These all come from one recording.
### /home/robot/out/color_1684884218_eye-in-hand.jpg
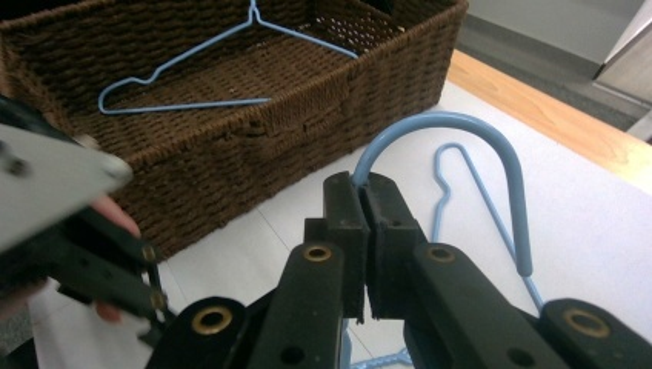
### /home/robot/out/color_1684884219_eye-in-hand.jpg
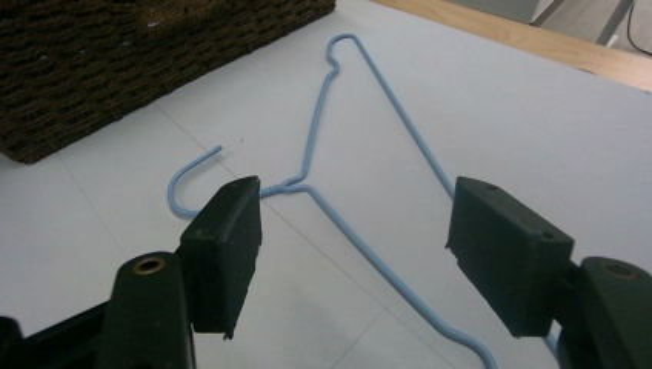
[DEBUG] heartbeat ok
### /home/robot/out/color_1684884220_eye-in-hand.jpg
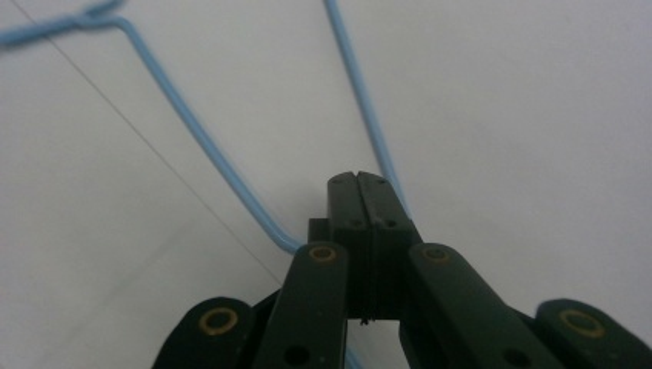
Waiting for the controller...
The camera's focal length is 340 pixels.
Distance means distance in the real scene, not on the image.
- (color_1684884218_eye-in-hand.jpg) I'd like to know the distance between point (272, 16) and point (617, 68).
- The estimated distance from point (617, 68) to point (272, 16) is 173.1 cm.
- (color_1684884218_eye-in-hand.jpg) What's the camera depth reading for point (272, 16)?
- Along the camera's viewing axis, point (272, 16) is 48.0 cm out.
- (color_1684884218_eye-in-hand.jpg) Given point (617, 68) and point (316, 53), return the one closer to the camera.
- Of point (316, 53) and point (617, 68), the one nearer the lens is point (316, 53).
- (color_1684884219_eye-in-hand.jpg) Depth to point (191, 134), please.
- The range from the camera to point (191, 134) is 29.4 cm.
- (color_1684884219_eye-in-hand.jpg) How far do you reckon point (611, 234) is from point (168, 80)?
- The straight-line distance between point (611, 234) and point (168, 80) is 37.7 cm.
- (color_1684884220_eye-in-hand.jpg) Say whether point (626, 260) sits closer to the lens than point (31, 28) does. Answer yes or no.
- Yes.
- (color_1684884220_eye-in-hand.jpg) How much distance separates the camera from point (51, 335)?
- Looking through the camera, point (51, 335) is about 12.5 cm away.
